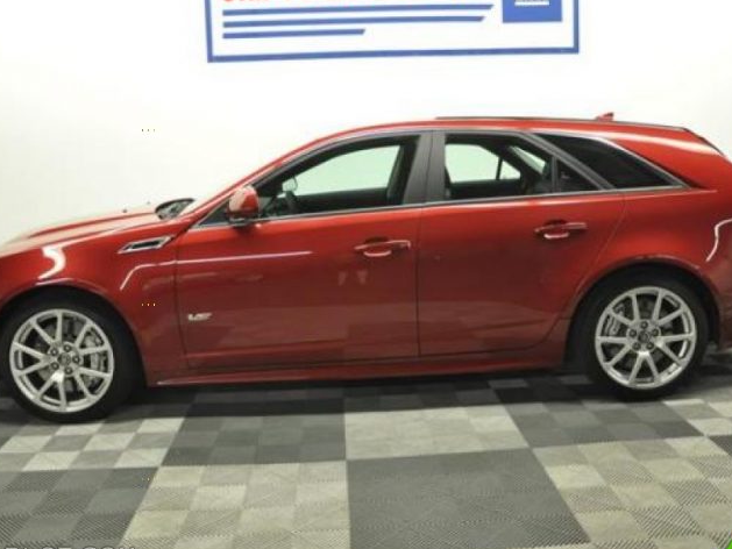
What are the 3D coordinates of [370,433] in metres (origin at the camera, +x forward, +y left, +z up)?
(3.43, -0.02, -0.72)

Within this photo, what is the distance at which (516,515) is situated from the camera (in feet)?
8.58

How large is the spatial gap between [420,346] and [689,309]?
51.8 inches

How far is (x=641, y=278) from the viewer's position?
3.59 metres

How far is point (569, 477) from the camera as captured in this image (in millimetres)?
2893

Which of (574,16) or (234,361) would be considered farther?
(574,16)

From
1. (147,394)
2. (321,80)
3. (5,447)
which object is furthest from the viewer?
(321,80)

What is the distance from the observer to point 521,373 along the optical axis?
418cm

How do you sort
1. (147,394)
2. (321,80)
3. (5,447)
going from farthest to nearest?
(321,80) → (147,394) → (5,447)

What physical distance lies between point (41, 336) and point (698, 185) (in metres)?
3.26

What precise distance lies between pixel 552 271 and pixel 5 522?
2.50 m

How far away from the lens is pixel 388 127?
146 inches

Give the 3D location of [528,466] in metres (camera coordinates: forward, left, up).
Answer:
(3.00, -0.65, -0.77)

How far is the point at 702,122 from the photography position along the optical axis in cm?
604

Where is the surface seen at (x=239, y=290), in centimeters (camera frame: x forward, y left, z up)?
(352, 60, -7)

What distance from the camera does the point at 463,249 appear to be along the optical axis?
3.52 meters

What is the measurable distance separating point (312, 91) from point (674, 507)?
13.7 ft

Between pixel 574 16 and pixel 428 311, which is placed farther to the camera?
pixel 574 16

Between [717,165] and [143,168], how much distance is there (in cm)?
418

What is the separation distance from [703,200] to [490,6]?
282 cm

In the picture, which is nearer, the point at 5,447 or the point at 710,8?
the point at 5,447

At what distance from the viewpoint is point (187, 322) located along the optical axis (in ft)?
11.7

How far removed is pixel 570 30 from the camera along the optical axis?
5828mm
